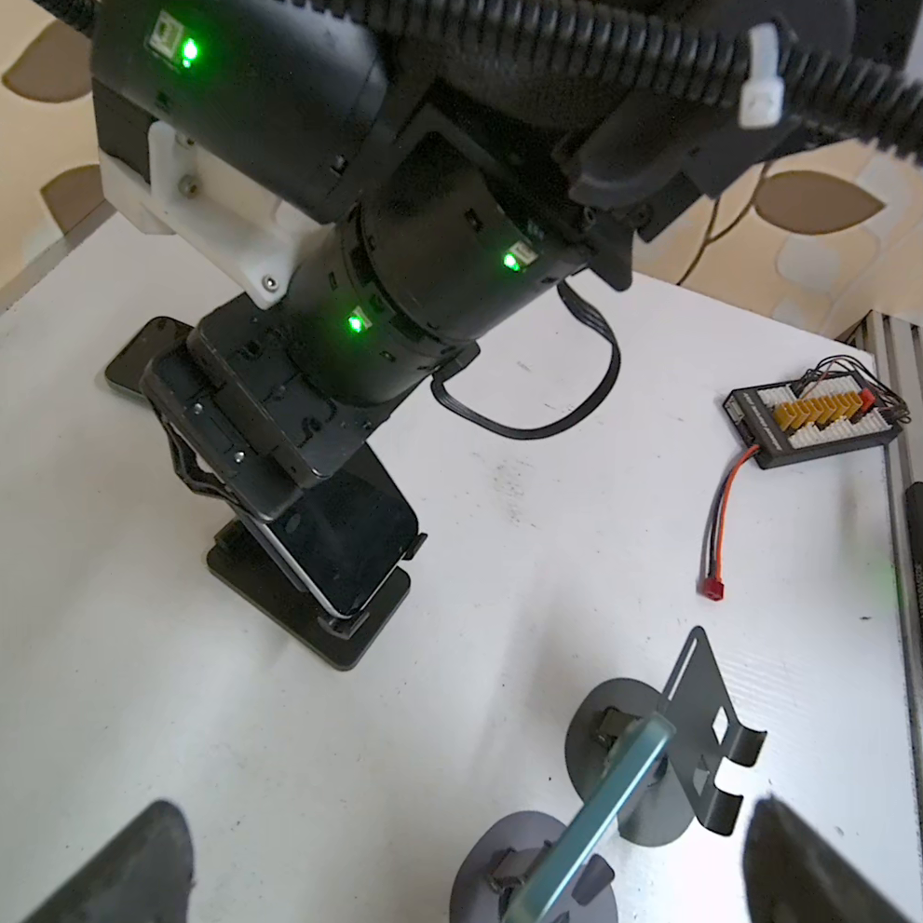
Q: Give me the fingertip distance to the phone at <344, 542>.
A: Around 23.5 cm to the phone at <344, 542>.
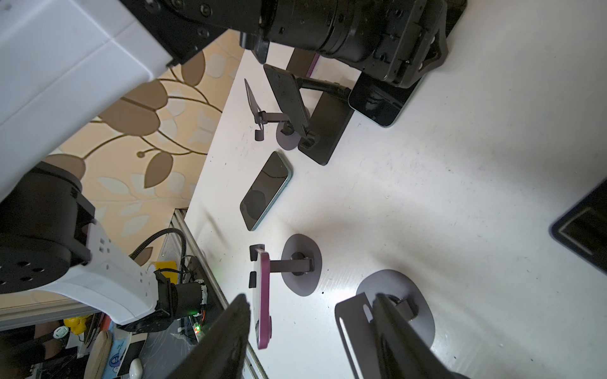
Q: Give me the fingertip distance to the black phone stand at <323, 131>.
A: Around 27.6 cm to the black phone stand at <323, 131>.
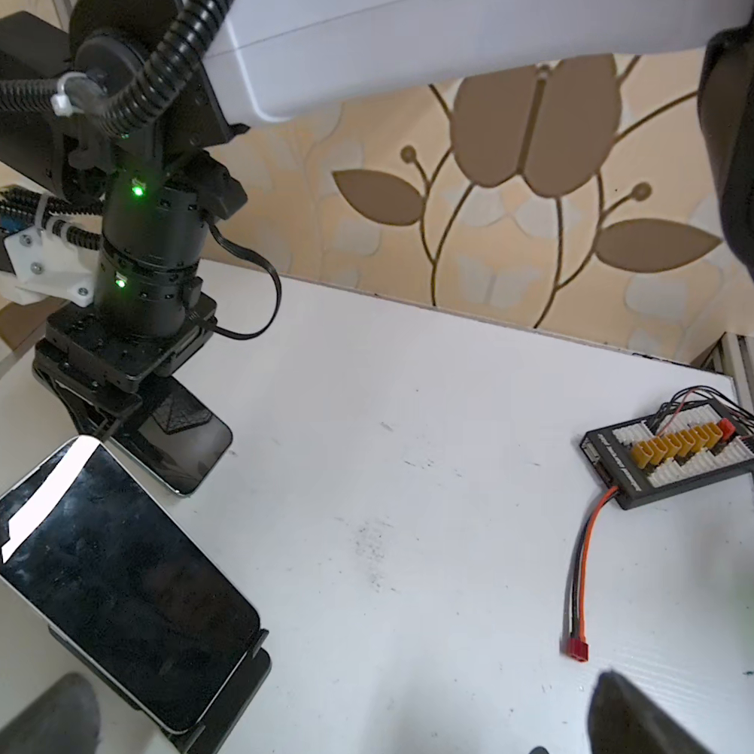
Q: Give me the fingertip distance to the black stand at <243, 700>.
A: Around 26.5 cm to the black stand at <243, 700>.
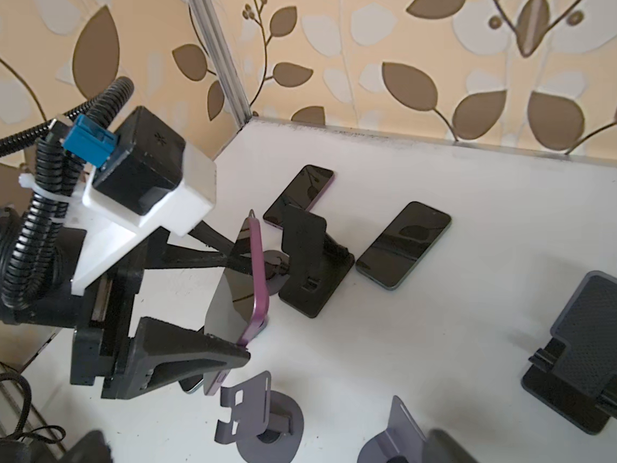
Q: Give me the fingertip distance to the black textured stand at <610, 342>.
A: Around 36.7 cm to the black textured stand at <610, 342>.
